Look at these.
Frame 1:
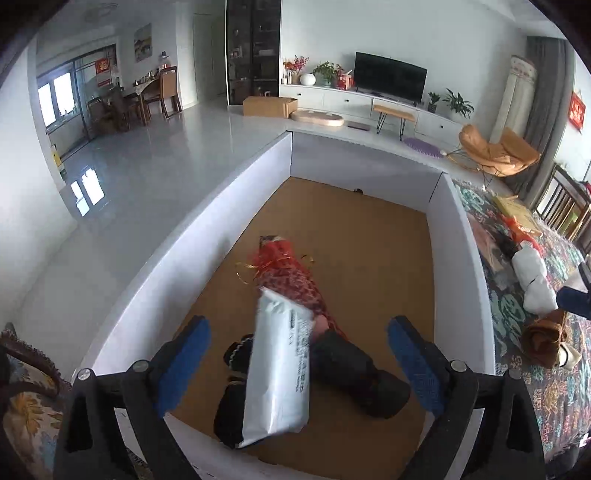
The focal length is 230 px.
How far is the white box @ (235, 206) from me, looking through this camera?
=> 0.29 m
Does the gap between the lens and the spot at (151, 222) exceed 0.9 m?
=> Yes
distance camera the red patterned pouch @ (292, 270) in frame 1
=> 0.24 m
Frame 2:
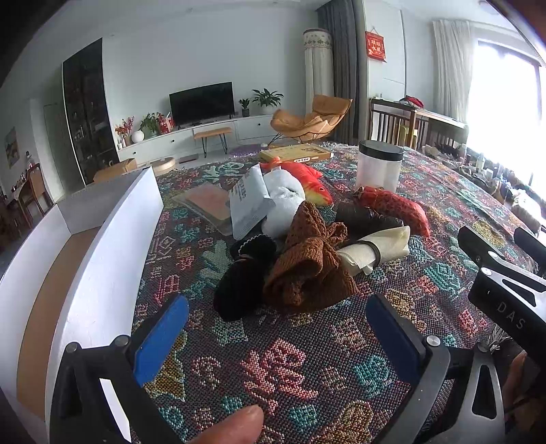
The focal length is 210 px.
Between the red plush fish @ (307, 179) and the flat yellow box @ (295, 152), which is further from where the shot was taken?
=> The flat yellow box
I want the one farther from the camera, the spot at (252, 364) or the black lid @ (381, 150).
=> The black lid @ (381, 150)
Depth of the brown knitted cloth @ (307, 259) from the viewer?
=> 0.18 m
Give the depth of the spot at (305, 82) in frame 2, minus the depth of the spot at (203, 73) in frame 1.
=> -0.54 m
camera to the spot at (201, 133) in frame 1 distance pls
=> 2.29 m
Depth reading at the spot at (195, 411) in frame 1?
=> 0.16 m
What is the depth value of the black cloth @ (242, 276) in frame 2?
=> 0.21 m
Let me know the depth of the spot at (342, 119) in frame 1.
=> 2.33 m
